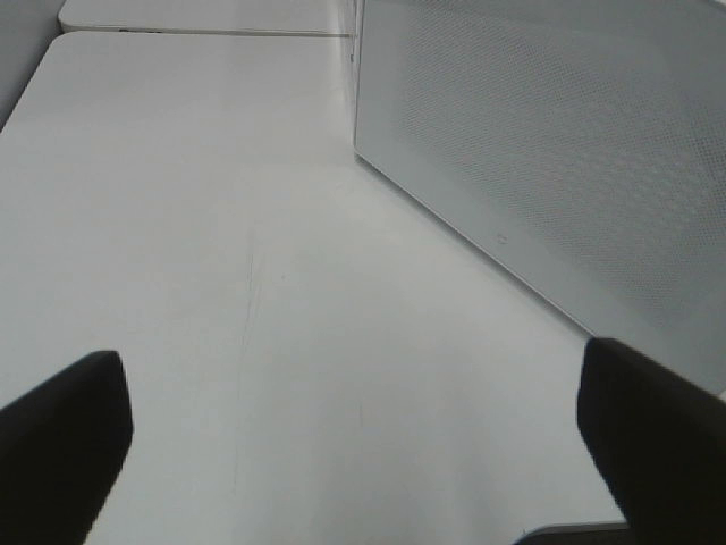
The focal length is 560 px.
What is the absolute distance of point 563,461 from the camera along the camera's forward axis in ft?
1.204

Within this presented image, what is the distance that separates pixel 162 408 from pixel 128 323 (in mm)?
77

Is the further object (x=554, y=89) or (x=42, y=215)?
(x=42, y=215)

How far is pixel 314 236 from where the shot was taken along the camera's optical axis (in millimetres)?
483

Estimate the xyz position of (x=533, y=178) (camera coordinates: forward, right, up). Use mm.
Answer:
(387, 119, 47)

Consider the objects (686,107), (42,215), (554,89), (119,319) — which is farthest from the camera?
(42,215)

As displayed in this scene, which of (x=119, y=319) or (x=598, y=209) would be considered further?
(x=119, y=319)

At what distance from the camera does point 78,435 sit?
0.329 feet

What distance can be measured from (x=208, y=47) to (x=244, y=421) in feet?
1.539

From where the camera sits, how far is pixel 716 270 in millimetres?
314

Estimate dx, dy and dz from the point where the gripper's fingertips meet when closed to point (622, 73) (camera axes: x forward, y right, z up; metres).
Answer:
(0.182, 0.140, 0.125)

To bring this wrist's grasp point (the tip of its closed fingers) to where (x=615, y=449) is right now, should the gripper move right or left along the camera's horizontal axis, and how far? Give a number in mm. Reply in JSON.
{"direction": "right", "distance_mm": 49}

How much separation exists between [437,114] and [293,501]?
28.8 centimetres

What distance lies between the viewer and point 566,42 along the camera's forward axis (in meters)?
0.319

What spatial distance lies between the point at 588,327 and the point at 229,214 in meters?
0.309

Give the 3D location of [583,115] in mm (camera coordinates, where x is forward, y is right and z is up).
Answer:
(333, 132, 78)

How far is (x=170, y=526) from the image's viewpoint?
13.09 inches

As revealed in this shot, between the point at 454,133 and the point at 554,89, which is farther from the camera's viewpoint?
the point at 454,133

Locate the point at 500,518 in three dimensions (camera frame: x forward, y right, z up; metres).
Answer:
(0.343, 0.085, -0.164)

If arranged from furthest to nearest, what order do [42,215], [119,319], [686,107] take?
[42,215] > [119,319] > [686,107]

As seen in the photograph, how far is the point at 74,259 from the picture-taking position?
0.456 meters

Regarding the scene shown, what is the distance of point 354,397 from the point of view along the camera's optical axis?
389 millimetres

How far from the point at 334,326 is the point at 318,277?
1.89 inches

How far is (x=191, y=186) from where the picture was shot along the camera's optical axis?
1.692 ft

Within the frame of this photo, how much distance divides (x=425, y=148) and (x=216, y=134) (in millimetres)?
227

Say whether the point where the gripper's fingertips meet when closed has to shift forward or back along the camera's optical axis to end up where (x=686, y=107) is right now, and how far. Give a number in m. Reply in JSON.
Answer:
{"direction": "forward", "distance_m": 0.165}

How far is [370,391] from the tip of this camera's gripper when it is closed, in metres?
0.280
